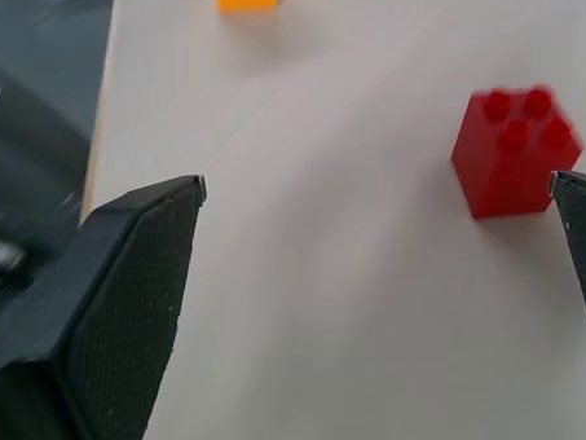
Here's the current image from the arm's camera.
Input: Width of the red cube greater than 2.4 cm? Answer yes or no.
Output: yes
